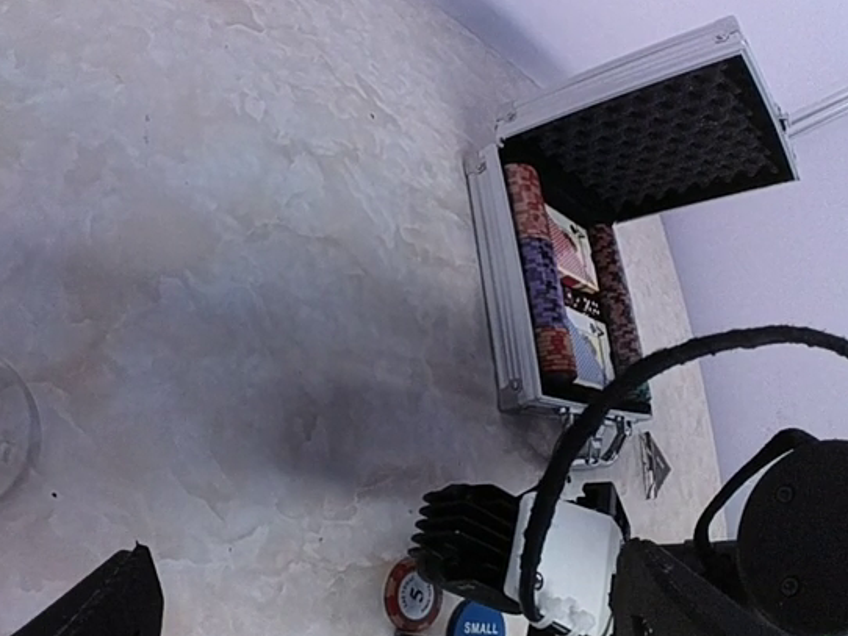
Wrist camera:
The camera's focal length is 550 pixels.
Distance and direction, both horizontal and vertical, from the gripper's aim to the red poker chip near (412,602)?
[a] right: 1.7cm, then up: 16.0cm
[b] right: 1.7cm, then down: 16.0cm
Answer:
[b] right: 1.7cm, then down: 16.0cm
how far away is the red poker chip near (412,602) from the camera in this shot
[a] 44.6cm
[b] 25.6cm
Answer:
[b] 25.6cm
